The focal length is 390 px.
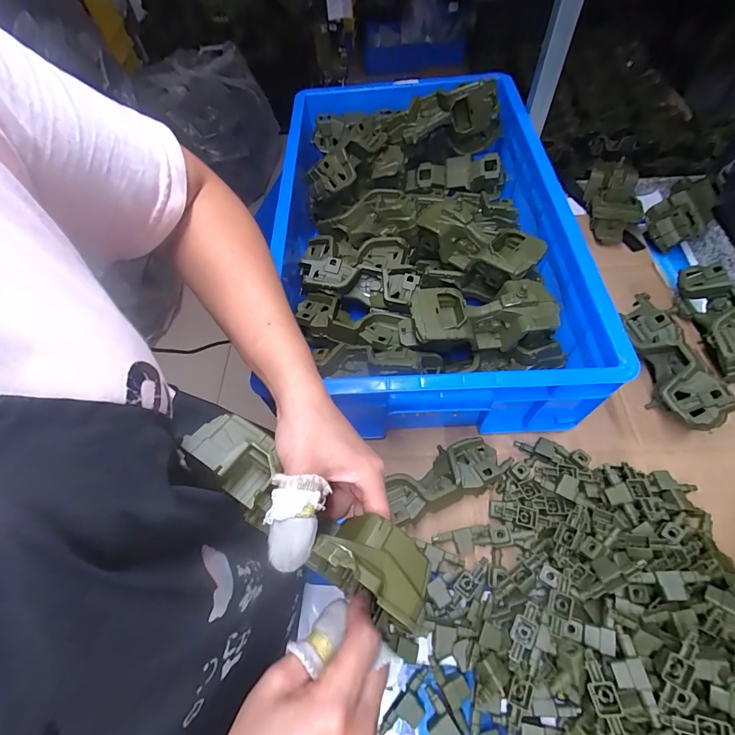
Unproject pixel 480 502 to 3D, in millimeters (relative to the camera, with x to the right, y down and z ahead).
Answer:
(137, 164, 469)

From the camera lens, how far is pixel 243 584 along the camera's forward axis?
0.243 meters

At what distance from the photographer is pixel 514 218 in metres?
0.624

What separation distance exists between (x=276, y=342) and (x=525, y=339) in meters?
0.345

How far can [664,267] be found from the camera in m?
0.645

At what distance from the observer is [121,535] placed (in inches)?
6.35

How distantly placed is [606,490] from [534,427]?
4.12 inches

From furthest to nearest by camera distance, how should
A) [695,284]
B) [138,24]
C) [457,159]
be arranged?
[138,24], [457,159], [695,284]

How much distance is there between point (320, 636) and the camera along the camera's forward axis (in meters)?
0.226

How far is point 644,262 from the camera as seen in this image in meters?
0.633

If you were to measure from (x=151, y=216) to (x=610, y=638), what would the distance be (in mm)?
516

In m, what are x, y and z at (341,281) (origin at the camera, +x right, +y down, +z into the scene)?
(-0.037, -0.121, 0.547)

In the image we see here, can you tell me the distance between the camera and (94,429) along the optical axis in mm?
155

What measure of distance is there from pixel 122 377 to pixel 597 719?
449mm

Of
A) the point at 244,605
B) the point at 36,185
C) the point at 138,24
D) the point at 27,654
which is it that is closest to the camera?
the point at 27,654

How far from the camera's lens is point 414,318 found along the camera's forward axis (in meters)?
0.457

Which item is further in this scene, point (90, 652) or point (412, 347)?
point (412, 347)

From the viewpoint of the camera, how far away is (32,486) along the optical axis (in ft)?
0.450

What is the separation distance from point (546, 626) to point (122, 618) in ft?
1.256

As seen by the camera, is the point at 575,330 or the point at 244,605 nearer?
the point at 244,605

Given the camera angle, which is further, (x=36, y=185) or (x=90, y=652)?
(x=36, y=185)

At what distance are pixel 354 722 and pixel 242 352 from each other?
22.9cm

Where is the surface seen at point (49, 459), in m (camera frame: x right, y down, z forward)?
(-0.117, 0.034, 0.142)
